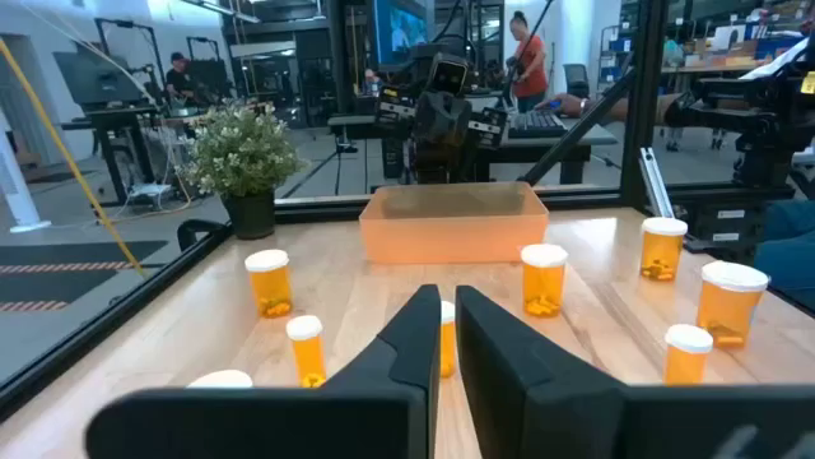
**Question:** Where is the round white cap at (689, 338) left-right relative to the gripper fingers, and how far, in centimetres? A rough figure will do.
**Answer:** My estimate is 18 centimetres to the right.

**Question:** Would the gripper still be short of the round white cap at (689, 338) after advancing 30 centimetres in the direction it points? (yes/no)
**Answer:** No

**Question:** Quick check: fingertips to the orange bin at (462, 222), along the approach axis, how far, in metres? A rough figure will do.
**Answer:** Still 0.40 metres.

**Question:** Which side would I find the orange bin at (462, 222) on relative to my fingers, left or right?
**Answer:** It's right for the orange bin at (462, 222).

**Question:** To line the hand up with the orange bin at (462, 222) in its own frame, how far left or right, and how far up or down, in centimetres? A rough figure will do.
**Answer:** It's 5 centimetres to the right and 11 centimetres down.

